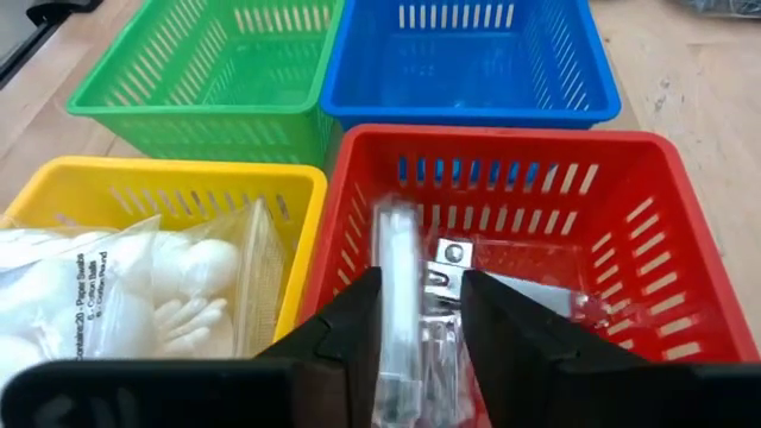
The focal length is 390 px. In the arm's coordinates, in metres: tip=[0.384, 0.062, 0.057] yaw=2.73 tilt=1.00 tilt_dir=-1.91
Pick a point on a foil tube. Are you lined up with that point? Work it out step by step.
Foil tube: pixel (396, 285)
Going straight down, the gripper lands at: (421, 316)
Error right in the image ≈ -0.008 m
Error up in the image ≈ 0.010 m
Image right, in the arm's axes = (cos(yaw), sin(yaw)) = (cos(2.73), sin(2.73)) = (-0.916, 0.400)
Image up, in the arm's axes = (-sin(yaw), cos(yaw)) = (-0.400, -0.916)
Move = error right × image right + error up × image up = -0.008 × (-0.916, 0.400) + 0.010 × (-0.400, -0.916) = (0.003, -0.012) m
Target = tip + move = (0.384, 0.062) + (0.003, -0.012) = (0.387, 0.050) m
Distance to move = √(0.003² + (-0.012)²) = 0.012 m
Lined up (within 0.02 m)? 0.012 < 0.02, so yes
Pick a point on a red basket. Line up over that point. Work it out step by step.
Red basket: pixel (666, 178)
Going straight down, the gripper lands at: (421, 316)
Error right in the image ≈ 0.080 m
Error up in the image ≈ 0.033 m
Image right, in the arm's axes = (cos(yaw), sin(yaw)) = (cos(2.73), sin(2.73)) = (-0.916, 0.400)
Image up, in the arm's axes = (-sin(yaw), cos(yaw)) = (-0.400, -0.916)
Move = error right × image right + error up × image up = 0.080 × (-0.916, 0.400) + 0.033 × (-0.400, -0.916) = (-0.086, 0.002) m
Target = tip + move = (0.384, 0.062) + (-0.086, 0.002) = (0.298, 0.064) m
Distance to move = √((-0.086)² + 0.002²) = 0.086 m
Already lined up (within 0.02 m)? 0.086 ≥ 0.02, so no
